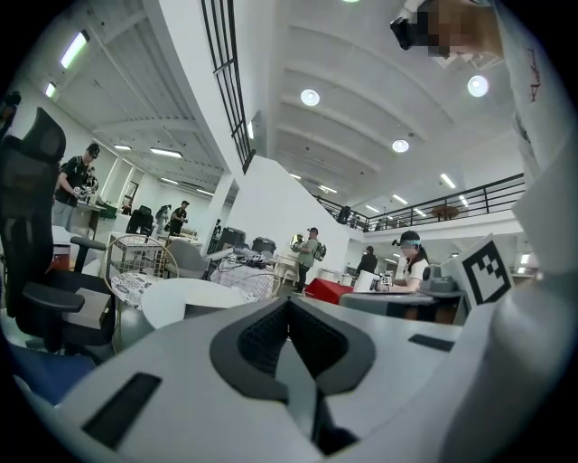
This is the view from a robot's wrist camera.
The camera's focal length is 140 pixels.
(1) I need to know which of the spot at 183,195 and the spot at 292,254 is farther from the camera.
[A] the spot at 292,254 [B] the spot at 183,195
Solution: [B]
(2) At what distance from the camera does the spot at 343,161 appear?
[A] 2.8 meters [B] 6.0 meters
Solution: [B]
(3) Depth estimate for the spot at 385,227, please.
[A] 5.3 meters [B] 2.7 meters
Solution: [A]
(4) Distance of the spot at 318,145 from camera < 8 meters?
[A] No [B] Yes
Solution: [B]
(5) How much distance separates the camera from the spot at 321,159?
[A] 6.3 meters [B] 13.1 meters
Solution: [A]
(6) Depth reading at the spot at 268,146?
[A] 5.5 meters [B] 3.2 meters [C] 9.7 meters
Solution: [A]
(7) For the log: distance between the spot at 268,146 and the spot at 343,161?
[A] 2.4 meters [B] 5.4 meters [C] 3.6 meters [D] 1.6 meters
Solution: [C]
